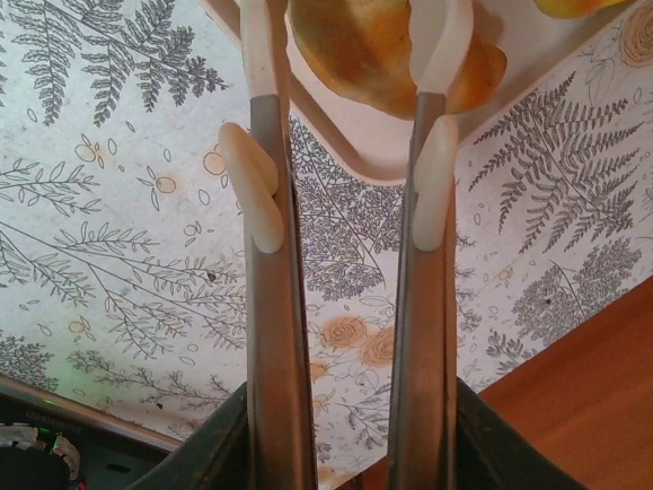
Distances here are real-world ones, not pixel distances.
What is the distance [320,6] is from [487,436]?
115mm

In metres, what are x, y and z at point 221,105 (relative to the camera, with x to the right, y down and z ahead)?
(-0.044, -0.059, 0.187)

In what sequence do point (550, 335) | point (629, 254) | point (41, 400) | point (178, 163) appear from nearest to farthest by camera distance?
point (178, 163)
point (41, 400)
point (629, 254)
point (550, 335)

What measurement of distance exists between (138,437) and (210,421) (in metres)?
0.262

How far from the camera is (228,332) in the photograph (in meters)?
0.260

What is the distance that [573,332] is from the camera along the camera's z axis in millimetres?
359

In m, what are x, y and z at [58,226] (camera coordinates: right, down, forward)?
(-0.120, -0.008, 0.199)

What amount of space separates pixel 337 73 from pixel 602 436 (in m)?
0.361

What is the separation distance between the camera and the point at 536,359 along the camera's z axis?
1.202 feet

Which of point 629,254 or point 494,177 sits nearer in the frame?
point 494,177

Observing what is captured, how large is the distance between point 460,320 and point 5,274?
268mm

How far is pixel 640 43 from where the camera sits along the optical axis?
0.219 meters

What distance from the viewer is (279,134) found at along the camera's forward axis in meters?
0.088

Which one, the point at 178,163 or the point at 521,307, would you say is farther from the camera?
the point at 521,307

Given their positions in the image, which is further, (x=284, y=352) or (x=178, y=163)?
(x=178, y=163)

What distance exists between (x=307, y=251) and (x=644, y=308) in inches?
12.02

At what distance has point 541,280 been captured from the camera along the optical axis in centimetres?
30.7

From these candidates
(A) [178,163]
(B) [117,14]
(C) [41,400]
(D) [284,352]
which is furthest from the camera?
(C) [41,400]

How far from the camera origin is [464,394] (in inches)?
3.08

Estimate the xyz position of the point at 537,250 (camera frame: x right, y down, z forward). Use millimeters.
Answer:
(141, 3, 287)

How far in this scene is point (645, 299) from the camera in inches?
13.92

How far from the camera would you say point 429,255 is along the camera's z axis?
7.8cm

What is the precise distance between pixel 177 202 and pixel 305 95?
77 mm
